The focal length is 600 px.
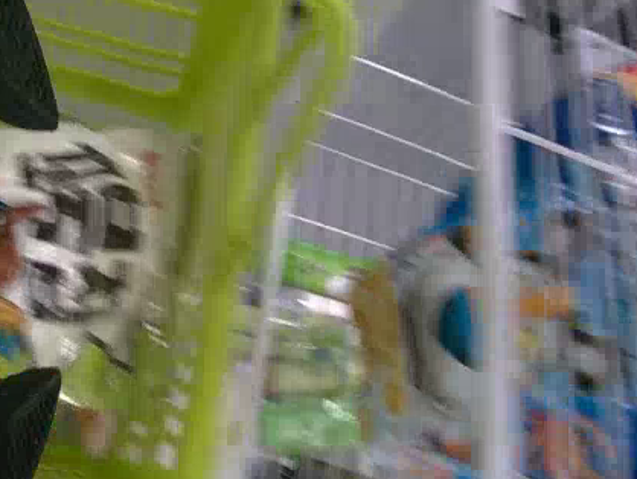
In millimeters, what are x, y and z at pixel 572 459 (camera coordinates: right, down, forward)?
(141, 123, 339)

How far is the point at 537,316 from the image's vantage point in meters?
0.373

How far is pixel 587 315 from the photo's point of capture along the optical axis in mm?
352

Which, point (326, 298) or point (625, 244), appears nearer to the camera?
point (625, 244)

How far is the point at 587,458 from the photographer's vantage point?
1.097 ft

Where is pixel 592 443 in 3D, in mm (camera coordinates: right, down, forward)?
(148, 111, 333)

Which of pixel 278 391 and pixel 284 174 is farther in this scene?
pixel 278 391

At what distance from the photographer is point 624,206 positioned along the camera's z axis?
0.357m

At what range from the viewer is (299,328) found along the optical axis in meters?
0.708

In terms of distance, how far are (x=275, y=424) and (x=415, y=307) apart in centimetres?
31.0

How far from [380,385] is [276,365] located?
0.871 ft

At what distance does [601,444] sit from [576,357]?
48mm

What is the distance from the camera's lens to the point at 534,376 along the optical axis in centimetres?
36.3

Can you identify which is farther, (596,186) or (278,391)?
(278,391)

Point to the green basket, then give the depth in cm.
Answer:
(194, 418), 22.6 cm

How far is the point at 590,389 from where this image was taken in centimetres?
33.8

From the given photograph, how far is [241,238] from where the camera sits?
0.747 ft
